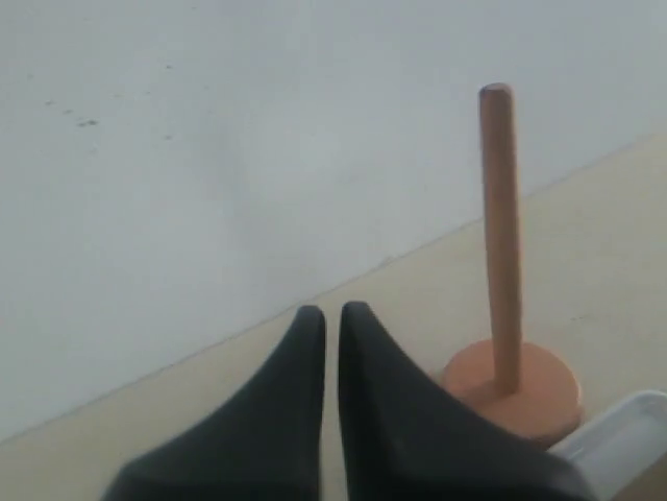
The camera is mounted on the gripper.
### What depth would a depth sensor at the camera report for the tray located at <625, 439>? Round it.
45cm

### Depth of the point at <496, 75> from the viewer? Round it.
68cm

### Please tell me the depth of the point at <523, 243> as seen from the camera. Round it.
71cm

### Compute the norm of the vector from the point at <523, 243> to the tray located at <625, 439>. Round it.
30cm

